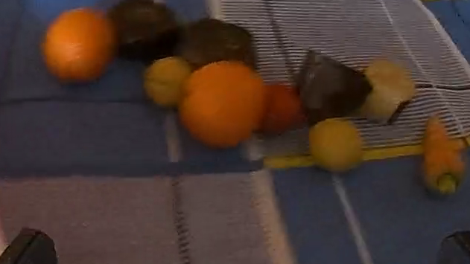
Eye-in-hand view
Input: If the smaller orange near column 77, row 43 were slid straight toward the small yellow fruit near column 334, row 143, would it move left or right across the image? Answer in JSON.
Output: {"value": "right"}
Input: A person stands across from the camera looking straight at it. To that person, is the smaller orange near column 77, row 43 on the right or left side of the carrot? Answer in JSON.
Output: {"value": "right"}
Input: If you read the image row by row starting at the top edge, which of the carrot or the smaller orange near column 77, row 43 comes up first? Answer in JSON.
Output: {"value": "the smaller orange"}
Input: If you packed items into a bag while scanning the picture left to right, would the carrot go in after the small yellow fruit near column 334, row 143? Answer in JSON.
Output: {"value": "yes"}
